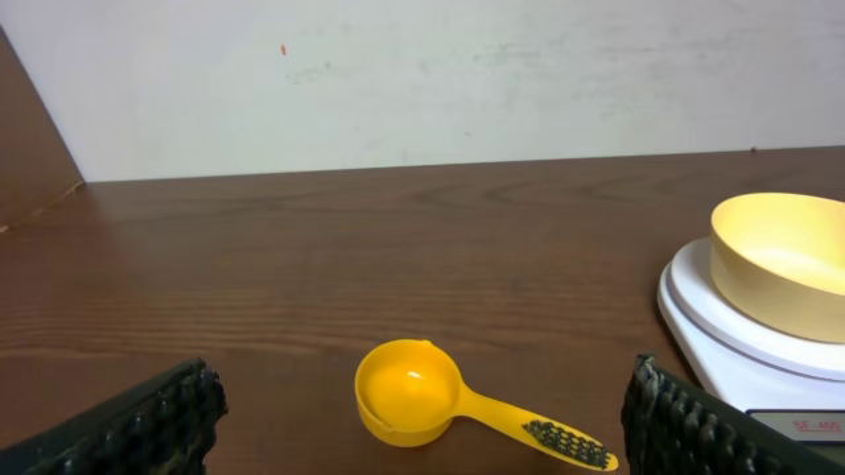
[request] On the screen, which way vertically is the scale at x=773, y=371 from the pale-yellow bowl at x=779, y=230? Up or down?
[reply] Down.
[request] Based on this photo, does the end effector appear right of the pale-yellow bowl at x=779, y=230? (Y/N)
[reply] N.
[request] which way do i move the gripper sideways to get away from the scale at x=773, y=371?
[reply] Left.
